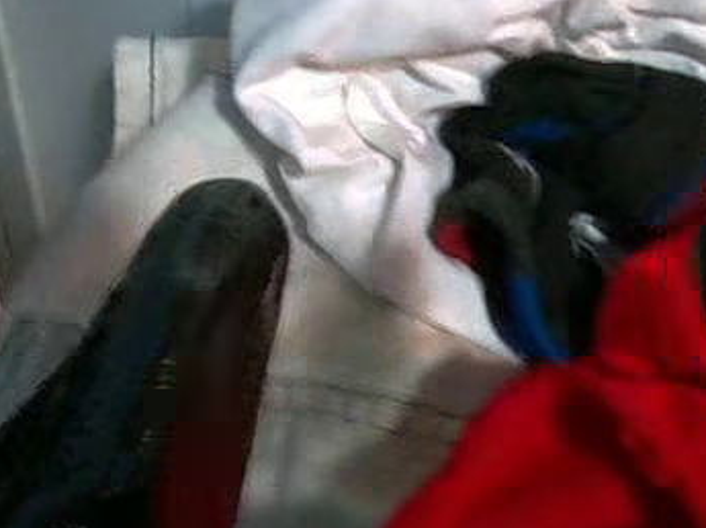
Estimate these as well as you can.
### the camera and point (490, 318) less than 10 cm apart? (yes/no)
no

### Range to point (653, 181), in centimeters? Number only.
20.1

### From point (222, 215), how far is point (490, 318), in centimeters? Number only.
13.4

